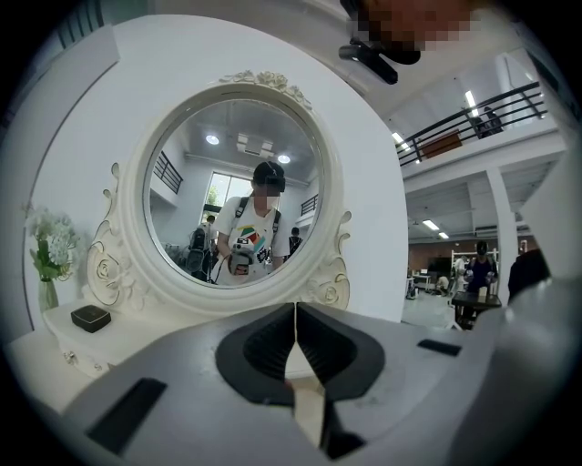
Camera distance of the spot at pixel 314,110? Reply in plain English. It's 35.1 centimetres away.
what is distance of the spot at pixel 372,252 to the camera
Reply in plain English. 43.5 centimetres from the camera.
how far away is the spot at pixel 185,182 from the camera in this shot
Reply in plain English. 25.4 centimetres.
Checking: how far is the spot at pixel 335,288 from my camera right now? Reply in plain English. Roughly 33.0 centimetres.
How much farther into the scene does the spot at pixel 228,132 lie than the spot at pixel 383,341? Reply in plain English. My estimate is 25.9 centimetres.
The spot at pixel 228,132 to the spot at pixel 276,207, how far? Reply in plain English. 25.0 centimetres or so.
Quick one: depth of the spot at pixel 276,207? Reply in plain English. It's about 33.5 centimetres away.
